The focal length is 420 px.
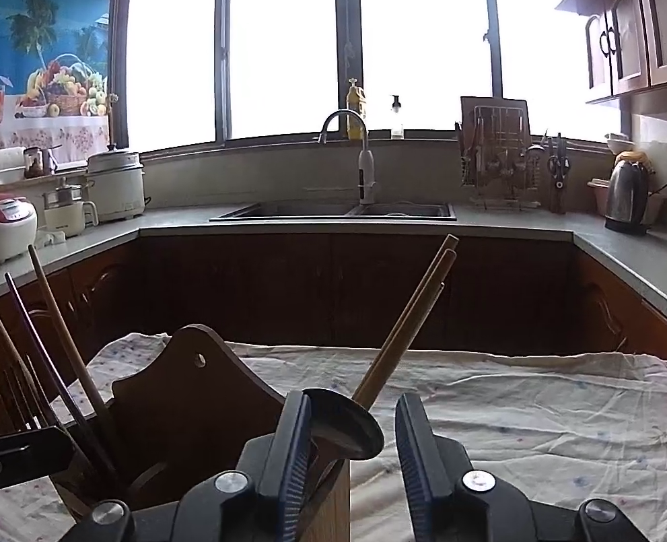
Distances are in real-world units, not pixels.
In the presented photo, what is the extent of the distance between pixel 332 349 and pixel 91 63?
220.8 cm

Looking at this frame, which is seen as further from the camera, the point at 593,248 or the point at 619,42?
the point at 619,42

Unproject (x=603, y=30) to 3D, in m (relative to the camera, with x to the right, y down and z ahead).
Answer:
(1.003, -0.935, 1.126)

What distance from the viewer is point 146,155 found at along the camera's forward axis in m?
2.004

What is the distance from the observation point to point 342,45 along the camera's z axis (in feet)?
5.719

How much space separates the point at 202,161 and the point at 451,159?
113.7cm

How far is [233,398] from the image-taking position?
0.179m

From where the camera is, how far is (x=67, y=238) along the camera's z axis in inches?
51.16

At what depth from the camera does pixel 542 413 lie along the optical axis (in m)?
0.374

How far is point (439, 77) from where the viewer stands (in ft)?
5.548

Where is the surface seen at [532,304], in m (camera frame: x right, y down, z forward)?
(0.581, 0.093, 1.116)

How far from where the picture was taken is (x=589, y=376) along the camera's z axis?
41.3cm

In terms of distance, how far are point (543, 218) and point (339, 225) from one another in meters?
0.677

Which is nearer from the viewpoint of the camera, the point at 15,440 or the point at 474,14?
the point at 15,440

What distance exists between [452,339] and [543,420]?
86.9 cm

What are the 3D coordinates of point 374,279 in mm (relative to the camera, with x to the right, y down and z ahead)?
(121, 26, 1221)

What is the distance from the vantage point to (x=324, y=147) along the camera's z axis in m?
1.705

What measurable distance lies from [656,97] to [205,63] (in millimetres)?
2045

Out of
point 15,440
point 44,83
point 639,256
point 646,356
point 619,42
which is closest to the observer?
point 15,440

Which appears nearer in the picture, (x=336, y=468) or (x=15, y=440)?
(x=15, y=440)

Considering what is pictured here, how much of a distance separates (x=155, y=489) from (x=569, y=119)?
1994 millimetres

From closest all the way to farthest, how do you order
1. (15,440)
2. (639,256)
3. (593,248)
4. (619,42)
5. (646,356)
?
(15,440)
(646,356)
(639,256)
(593,248)
(619,42)

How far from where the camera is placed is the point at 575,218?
124.8cm
